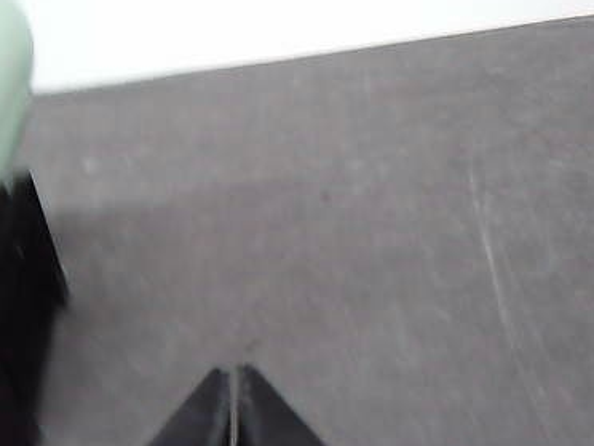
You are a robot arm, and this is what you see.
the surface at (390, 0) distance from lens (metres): 0.70
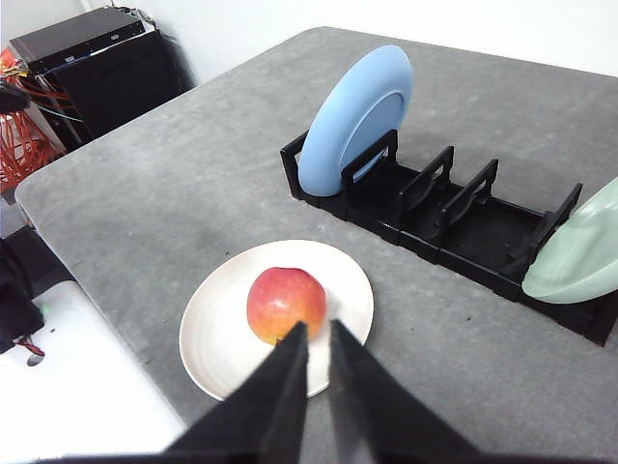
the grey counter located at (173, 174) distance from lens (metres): 0.71
